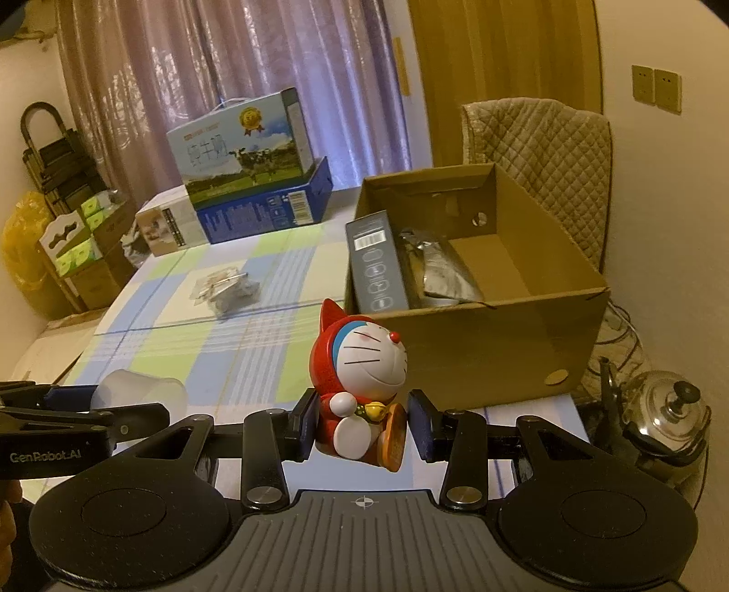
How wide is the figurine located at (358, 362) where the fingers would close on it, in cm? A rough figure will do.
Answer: around 3cm
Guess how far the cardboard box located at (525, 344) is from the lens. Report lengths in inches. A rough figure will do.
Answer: around 10in
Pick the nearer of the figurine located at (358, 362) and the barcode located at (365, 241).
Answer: the figurine
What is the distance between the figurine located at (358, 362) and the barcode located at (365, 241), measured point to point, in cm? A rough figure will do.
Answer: around 20cm
